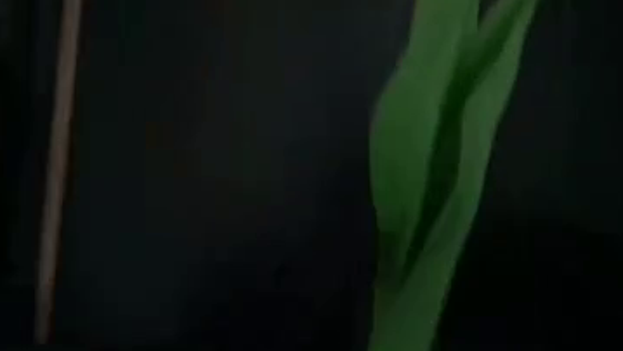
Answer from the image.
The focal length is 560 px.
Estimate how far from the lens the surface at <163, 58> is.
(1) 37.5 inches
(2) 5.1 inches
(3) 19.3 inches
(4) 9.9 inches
(2) 5.1 inches

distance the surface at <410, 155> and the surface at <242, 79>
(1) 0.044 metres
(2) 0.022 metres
(1) 0.044 metres

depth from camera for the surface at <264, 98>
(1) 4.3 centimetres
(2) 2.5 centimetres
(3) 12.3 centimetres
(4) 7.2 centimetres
(3) 12.3 centimetres

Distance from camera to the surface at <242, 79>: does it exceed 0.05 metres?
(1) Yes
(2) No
(1) Yes

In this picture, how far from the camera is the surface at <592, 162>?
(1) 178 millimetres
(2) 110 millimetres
(2) 110 millimetres

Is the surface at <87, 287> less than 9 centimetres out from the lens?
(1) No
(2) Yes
(1) No

